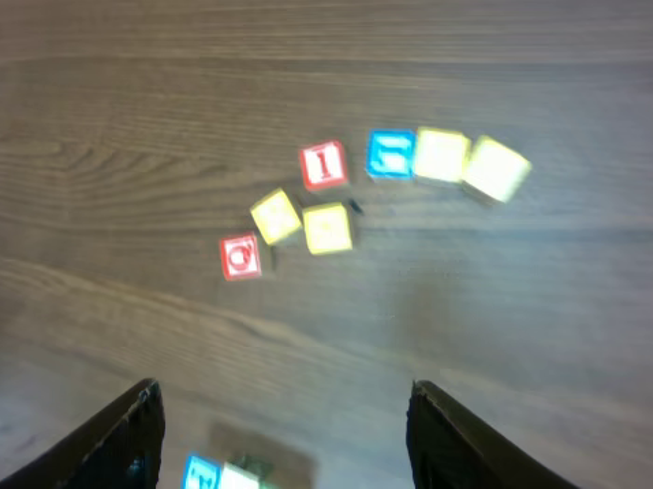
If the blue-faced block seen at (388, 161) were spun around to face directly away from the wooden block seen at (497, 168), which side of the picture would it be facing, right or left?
left
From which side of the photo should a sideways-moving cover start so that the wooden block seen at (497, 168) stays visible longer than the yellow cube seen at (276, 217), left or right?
left
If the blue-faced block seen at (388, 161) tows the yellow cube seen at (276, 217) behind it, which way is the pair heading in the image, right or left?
right
